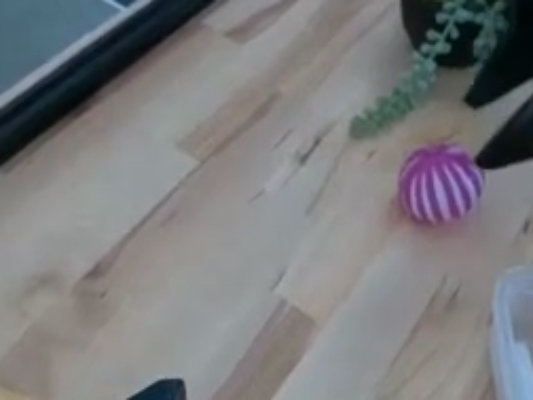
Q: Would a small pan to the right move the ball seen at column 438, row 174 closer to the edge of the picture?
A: no
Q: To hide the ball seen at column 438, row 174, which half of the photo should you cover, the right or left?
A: right
